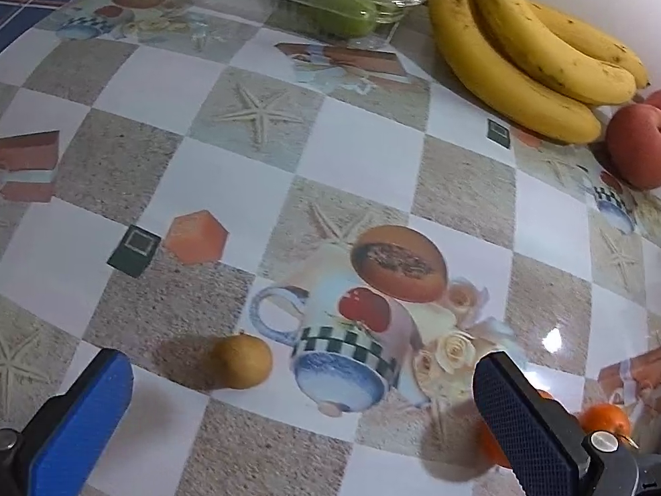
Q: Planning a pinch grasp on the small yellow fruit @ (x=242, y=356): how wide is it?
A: 2.3 cm
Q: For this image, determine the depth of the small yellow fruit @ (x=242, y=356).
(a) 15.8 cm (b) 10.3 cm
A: a
